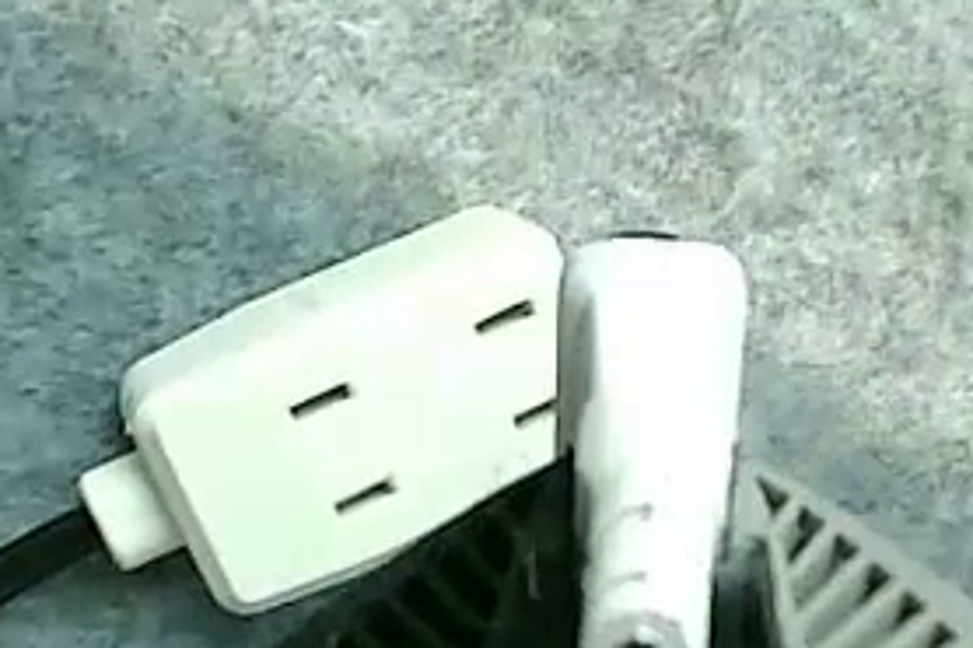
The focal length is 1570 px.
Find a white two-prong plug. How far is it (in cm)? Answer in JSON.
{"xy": [652, 404], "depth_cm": 12.1}
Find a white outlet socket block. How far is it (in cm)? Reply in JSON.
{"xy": [355, 404], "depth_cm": 17.3}
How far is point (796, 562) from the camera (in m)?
0.116
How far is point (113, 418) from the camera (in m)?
0.175
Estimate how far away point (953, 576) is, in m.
0.237
